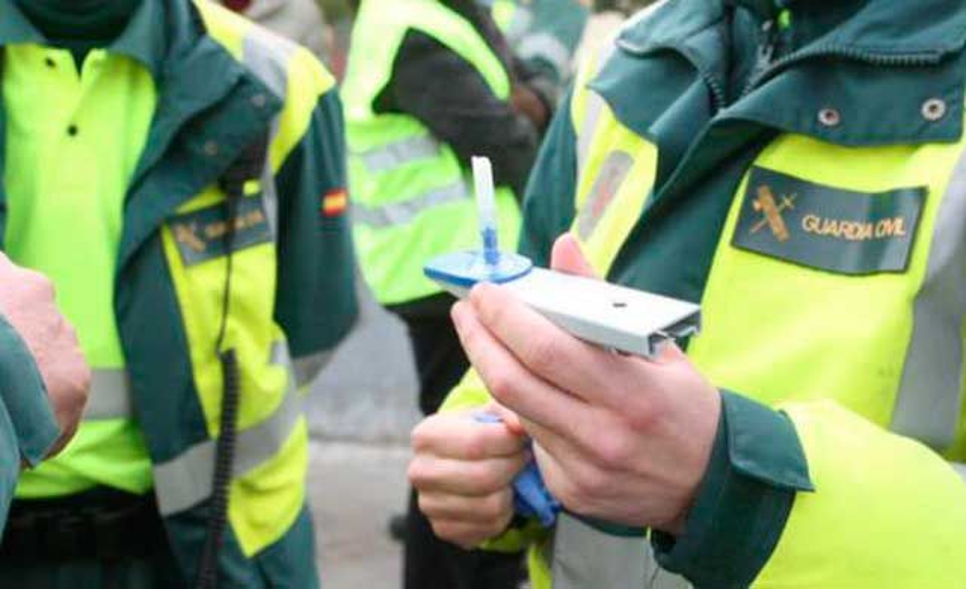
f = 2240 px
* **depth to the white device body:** 111.6 cm.
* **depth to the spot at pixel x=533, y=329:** 112.3 cm.
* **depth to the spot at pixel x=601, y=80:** 150.1 cm.
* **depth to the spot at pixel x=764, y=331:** 132.6 cm.
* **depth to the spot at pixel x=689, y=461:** 118.0 cm.
